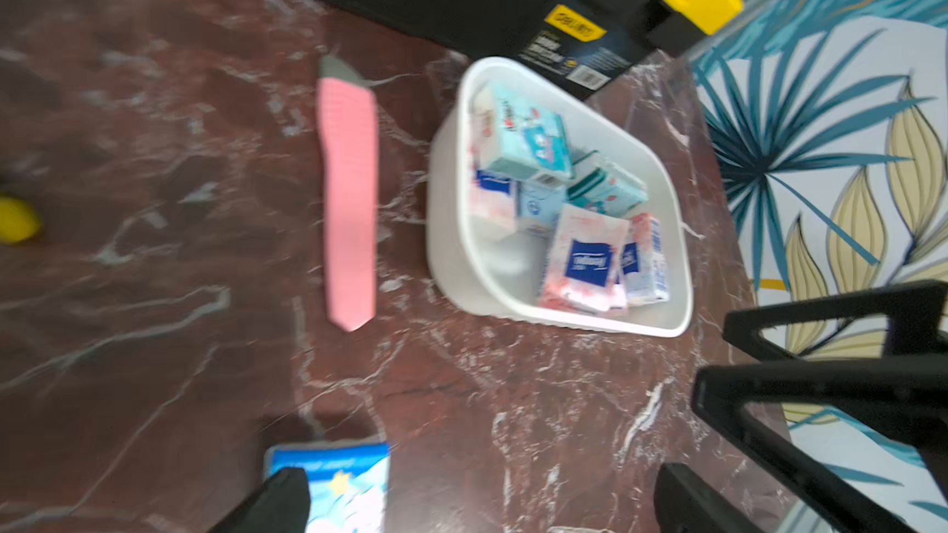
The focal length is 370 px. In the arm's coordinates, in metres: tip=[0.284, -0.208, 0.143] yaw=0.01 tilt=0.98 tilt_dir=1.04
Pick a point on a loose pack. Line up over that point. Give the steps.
Loose pack: pixel (342, 519)
Going straight down, the gripper lands at: (347, 445)
Offset right in the picture ≈ 0.001 m
Offset up in the picture ≈ -0.029 m
Picture right, in the arm's axes = (cos(yaw), sin(yaw)) = (cos(0.01), sin(0.01)) = (1.000, 0.010)
Picture up, in the arm's axes = (-sin(yaw), cos(yaw)) = (-0.010, 1.000)
Move = offset right × picture right + offset up × picture up = 0.001 × (1.000, 0.010) + (-0.029) × (-0.010, 1.000) = (0.001, -0.029) m
Goal = tip + move = (0.284, -0.208) + (0.001, -0.029) = (0.285, -0.237) m
Length of the move = √(0.001² + (-0.029)²) = 0.029 m
Lined up before the move (within 0.02 m)? 0.029 ≥ 0.02, so no
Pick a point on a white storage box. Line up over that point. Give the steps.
White storage box: pixel (446, 172)
Going straight down, the gripper lands at: (347, 445)
Offset right in the picture ≈ 0.034 m
Offset up in the picture ≈ 0.138 m
Picture right, in the arm's axes = (cos(yaw), sin(yaw)) = (cos(0.01), sin(0.01)) = (1.000, 0.010)
Picture up, in the arm's axes = (-sin(yaw), cos(yaw)) = (-0.010, 1.000)
Move = offset right × picture right + offset up × picture up = 0.034 × (1.000, 0.010) + 0.138 × (-0.010, 1.000) = (0.033, 0.138) m
Goal = tip + move = (0.284, -0.208) + (0.033, 0.138) = (0.317, -0.070) m
Length of the move = √(0.033² + 0.138²) = 0.142 m
Lined up before the move (within 0.02 m)? 0.142 ≥ 0.02, so no
